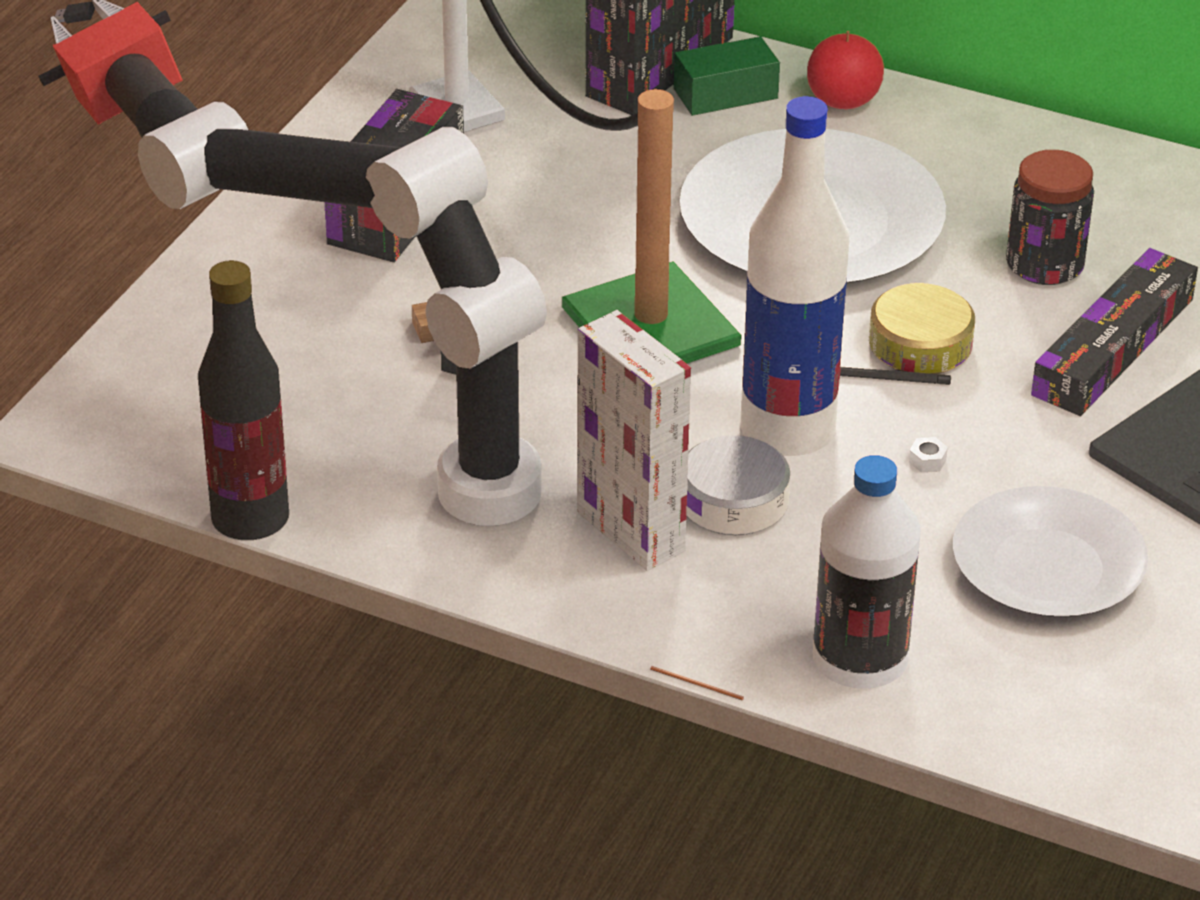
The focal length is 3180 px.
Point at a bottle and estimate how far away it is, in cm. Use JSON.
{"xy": [866, 580], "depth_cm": 222.1}
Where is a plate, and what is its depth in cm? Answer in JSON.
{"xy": [1050, 550], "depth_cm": 239.9}
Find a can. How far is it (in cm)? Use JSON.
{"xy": [736, 485], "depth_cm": 240.6}
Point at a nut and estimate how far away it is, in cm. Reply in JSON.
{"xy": [928, 454], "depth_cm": 248.9}
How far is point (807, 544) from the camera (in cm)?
240.8
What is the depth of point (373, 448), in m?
2.491
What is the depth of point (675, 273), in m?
2.644
